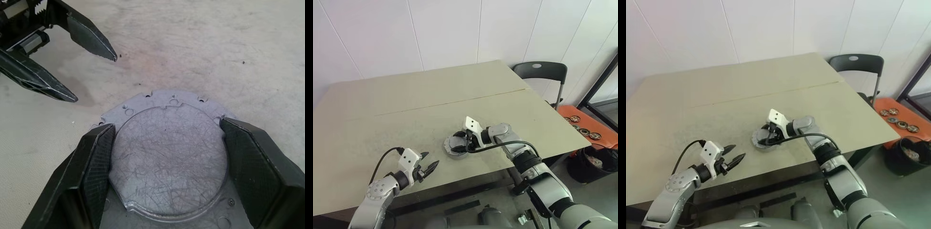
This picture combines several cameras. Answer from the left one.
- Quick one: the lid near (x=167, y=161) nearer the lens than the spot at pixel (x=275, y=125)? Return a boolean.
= True
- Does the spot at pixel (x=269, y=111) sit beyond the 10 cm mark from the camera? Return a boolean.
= True
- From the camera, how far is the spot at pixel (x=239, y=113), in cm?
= 14.2
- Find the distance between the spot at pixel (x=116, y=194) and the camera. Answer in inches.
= 3.3
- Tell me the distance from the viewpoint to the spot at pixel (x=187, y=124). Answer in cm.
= 10.1
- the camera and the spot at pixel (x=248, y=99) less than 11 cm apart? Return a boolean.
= False
